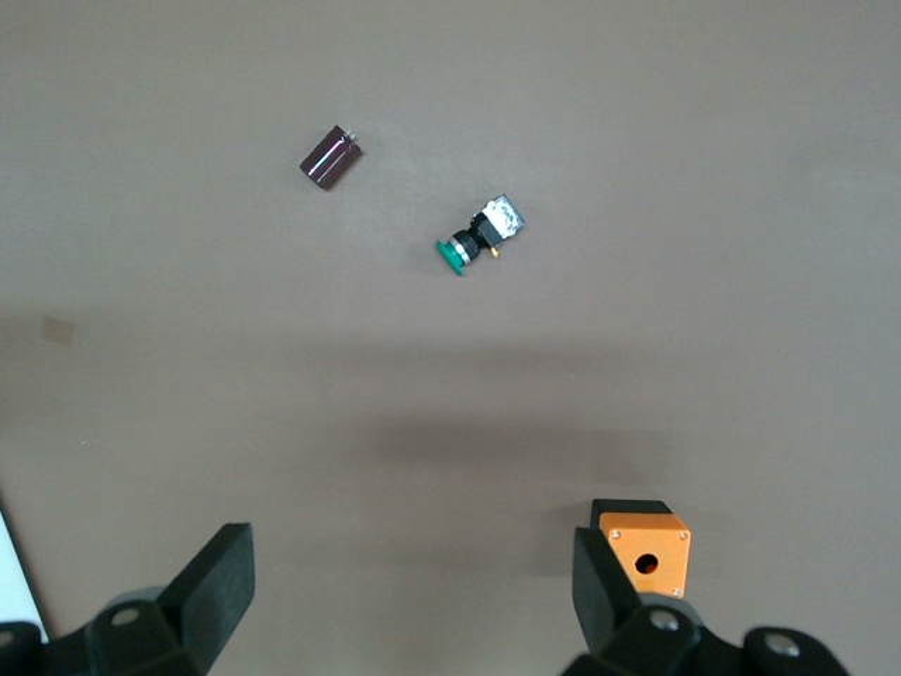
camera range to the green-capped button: 49.6 centimeters.
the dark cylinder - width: 3.1 centimeters.
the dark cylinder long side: 5.5 centimeters.
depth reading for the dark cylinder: 48.3 centimeters.
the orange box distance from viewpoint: 50.9 centimeters.
